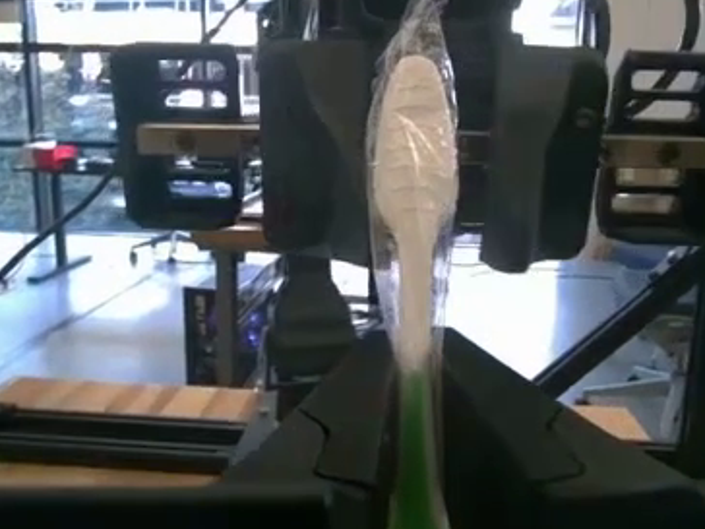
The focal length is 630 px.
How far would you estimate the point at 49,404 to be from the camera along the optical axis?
0.71m

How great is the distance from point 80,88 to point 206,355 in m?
2.81

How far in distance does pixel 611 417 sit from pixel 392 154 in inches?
27.26

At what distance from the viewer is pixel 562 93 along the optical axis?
6.22 inches

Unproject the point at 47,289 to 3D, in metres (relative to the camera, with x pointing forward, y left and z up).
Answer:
(4.007, 1.946, -0.159)

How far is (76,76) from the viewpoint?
169.75 inches

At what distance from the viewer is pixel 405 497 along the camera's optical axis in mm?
89

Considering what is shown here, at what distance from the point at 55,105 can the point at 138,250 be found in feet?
3.85

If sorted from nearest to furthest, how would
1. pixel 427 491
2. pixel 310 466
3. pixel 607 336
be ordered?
pixel 310 466, pixel 427 491, pixel 607 336

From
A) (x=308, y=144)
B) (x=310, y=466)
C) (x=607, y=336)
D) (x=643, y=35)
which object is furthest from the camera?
(x=643, y=35)

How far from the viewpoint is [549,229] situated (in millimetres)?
172

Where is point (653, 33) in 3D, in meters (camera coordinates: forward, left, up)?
(3.551, -1.742, 1.334)

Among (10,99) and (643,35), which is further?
(10,99)

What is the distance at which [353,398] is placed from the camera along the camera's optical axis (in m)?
0.08

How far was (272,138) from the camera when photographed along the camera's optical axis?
6.66 inches

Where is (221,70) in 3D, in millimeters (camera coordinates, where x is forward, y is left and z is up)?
(188, 39, 59)

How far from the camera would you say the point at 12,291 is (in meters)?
3.96

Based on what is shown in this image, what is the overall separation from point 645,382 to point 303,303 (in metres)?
2.48

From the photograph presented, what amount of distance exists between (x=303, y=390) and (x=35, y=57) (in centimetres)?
459.6

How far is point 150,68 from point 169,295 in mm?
3941

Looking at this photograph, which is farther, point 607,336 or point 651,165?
point 607,336

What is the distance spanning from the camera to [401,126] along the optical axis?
10.7cm
